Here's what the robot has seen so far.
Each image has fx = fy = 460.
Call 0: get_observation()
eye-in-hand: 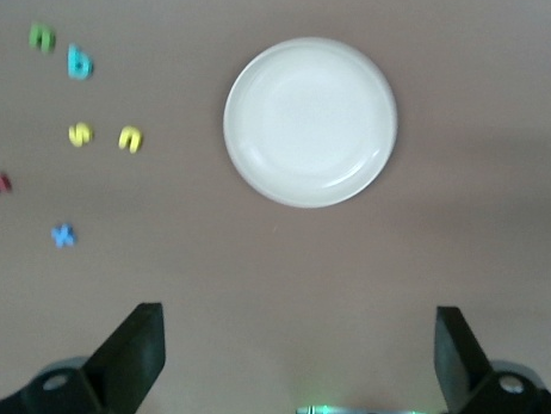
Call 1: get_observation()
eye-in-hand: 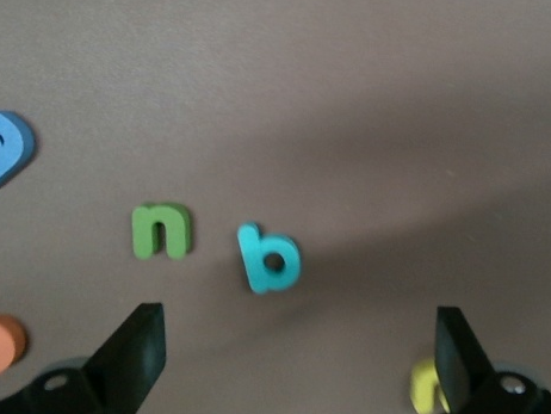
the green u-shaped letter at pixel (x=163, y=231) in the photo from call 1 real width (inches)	1.0
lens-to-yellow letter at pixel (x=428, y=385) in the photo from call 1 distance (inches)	8.7
